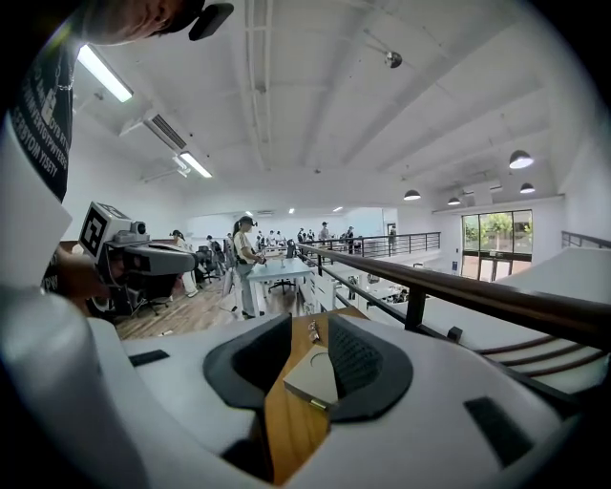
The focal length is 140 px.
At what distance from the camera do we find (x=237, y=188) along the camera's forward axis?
429.6cm

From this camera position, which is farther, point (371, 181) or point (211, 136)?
point (371, 181)

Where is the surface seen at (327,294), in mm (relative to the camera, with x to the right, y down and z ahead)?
(154, 381, 1035)

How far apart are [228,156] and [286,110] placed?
79.94 inches

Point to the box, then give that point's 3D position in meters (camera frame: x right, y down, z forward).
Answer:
(313, 373), at (0.019, 0.383, 0.337)

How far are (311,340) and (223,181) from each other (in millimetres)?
5179

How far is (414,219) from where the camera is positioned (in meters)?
5.520

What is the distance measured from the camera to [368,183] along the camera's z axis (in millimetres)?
5008

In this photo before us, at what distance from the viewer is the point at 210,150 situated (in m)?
2.817

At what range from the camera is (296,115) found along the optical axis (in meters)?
2.391

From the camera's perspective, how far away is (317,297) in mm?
1259

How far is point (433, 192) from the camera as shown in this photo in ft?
17.261

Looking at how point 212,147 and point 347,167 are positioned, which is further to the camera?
point 347,167

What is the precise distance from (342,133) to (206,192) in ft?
14.843

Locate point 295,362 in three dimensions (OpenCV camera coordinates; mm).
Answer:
(-44, 443, 447)

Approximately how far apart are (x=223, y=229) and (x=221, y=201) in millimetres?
1012

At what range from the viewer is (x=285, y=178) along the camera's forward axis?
4518 mm
